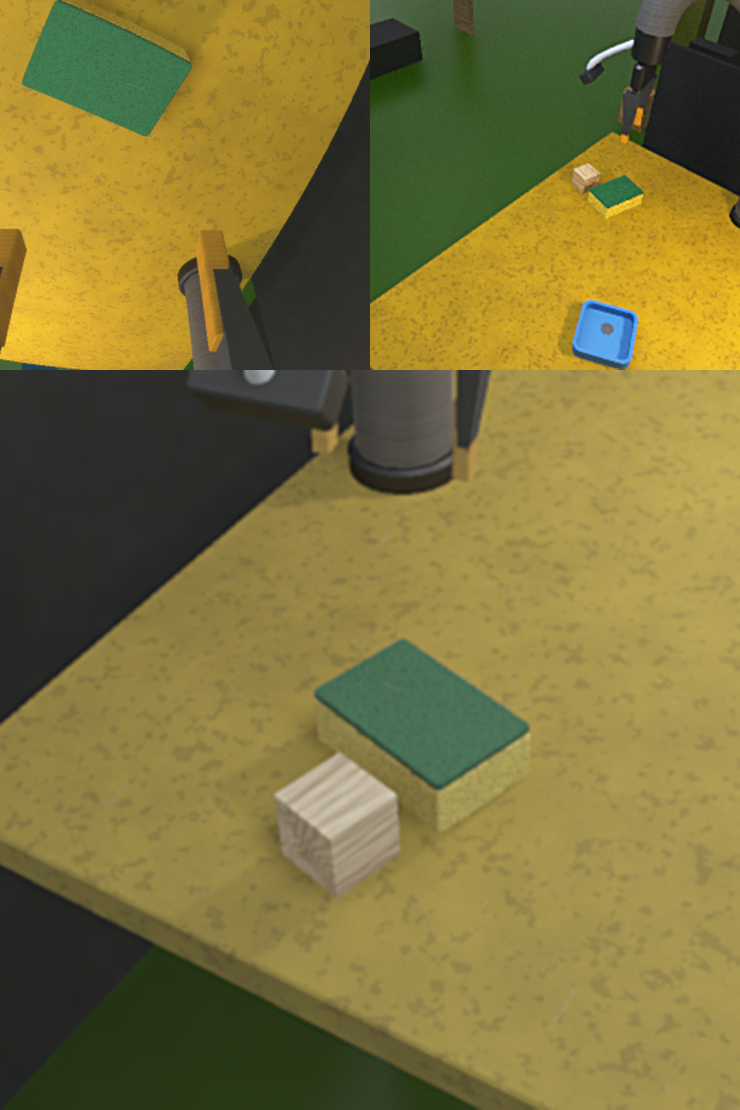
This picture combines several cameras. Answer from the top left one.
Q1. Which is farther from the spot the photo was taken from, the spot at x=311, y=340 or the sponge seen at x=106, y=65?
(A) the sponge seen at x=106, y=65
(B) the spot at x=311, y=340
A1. B

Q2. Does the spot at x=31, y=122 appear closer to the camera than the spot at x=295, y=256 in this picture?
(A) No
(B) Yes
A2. B

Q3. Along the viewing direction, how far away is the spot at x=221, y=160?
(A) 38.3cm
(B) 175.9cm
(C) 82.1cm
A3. A

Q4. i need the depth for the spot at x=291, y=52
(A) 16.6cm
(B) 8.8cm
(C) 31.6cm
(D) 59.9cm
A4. C

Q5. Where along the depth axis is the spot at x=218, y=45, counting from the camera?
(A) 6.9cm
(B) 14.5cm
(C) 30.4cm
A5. C

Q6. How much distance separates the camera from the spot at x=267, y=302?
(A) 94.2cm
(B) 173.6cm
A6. A

